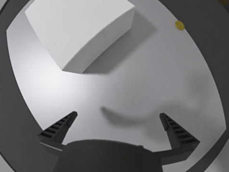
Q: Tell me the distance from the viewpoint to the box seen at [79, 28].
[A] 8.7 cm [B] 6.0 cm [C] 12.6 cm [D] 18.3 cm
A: [A] 8.7 cm
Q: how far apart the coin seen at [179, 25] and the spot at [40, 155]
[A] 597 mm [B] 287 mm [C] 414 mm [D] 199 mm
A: [C] 414 mm
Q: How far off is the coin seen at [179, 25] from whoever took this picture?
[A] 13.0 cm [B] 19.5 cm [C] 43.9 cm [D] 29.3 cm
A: [A] 13.0 cm
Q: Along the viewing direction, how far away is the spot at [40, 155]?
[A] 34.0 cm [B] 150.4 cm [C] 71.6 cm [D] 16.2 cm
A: [D] 16.2 cm
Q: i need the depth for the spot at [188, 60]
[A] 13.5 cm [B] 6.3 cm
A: [A] 13.5 cm
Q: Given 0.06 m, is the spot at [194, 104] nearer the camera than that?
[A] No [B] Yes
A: [A] No
